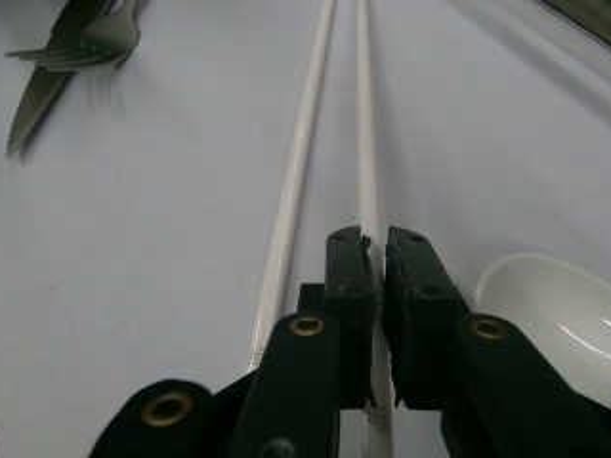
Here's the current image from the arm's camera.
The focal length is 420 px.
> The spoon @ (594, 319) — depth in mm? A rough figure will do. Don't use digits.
One hundred millimetres.
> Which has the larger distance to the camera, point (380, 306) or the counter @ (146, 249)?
The counter @ (146, 249).
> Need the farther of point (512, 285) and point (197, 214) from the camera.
Point (197, 214).
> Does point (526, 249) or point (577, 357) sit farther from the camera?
Point (526, 249).
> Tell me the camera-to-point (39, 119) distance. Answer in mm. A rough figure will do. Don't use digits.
One hundred eighty-one millimetres.
